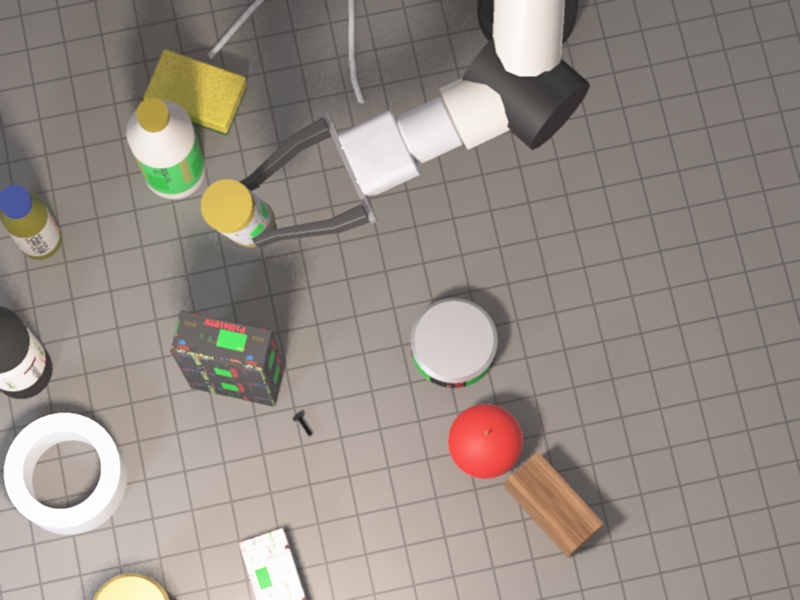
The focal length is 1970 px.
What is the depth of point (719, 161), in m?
2.001
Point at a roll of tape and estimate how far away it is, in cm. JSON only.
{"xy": [37, 445], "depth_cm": 190.2}
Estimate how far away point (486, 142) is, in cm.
201.0
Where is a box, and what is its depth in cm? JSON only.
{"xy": [228, 358], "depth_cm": 178.8}
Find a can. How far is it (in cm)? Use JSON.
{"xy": [453, 343], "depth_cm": 192.1}
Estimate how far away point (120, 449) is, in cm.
193.5
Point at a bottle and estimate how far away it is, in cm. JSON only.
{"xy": [166, 148], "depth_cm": 187.7}
